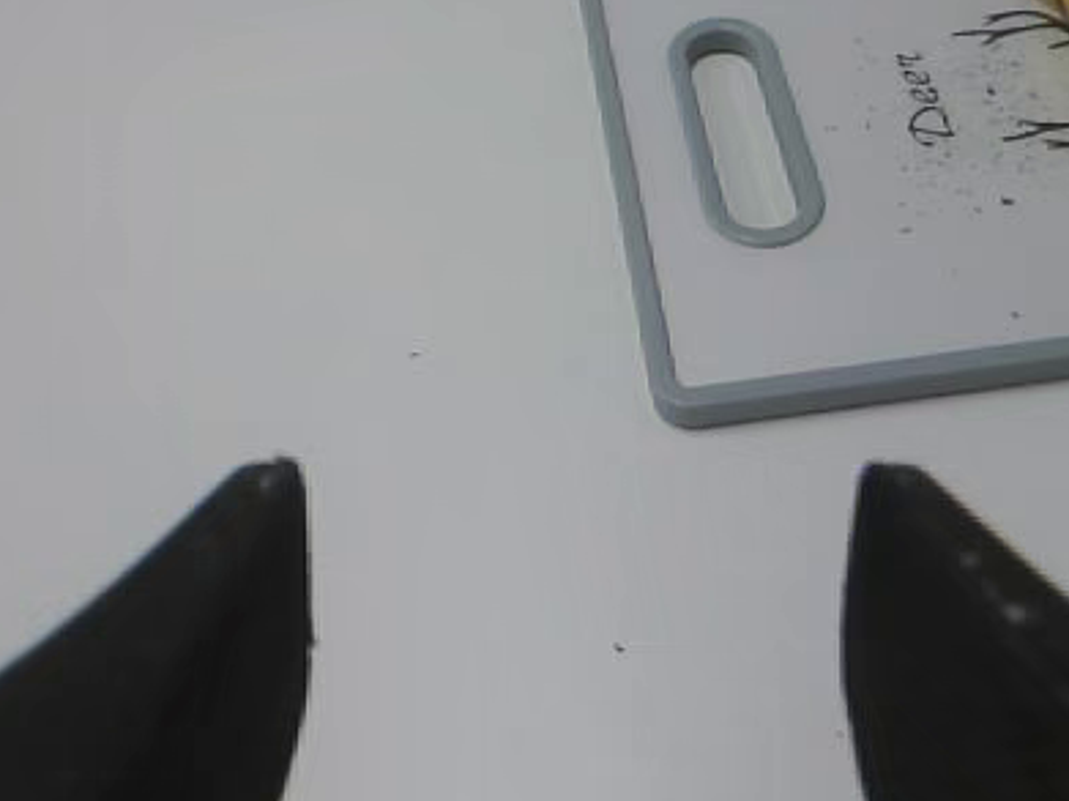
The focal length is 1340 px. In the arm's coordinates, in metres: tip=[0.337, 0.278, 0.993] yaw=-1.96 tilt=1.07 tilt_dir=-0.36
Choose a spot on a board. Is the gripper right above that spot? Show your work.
Board: pixel (846, 302)
Going straight down, the gripper lands: below the picture
Offset right in the picture ≈ 0.077 m
Offset up in the picture ≈ 0.197 m
Picture right, in the arm's axes = (cos(yaw), sin(yaw)) = (cos(-1.96), sin(-1.96)) = (-0.379, -0.925)
Picture up, in the arm's axes = (-sin(yaw), cos(yaw)) = (0.925, -0.379)
Move = offset right × picture right + offset up × picture up = 0.077 × (-0.379, -0.925) + 0.197 × (0.925, -0.379) = (0.153, -0.146) m
New position = tip + move = (0.337, 0.278) + (0.153, -0.146) = (0.490, 0.132) m
Distance to move = √(0.153² + (-0.146)²) = 0.211 m
Lined up (within 0.02 m)? 0.211 ≥ 0.02, so no
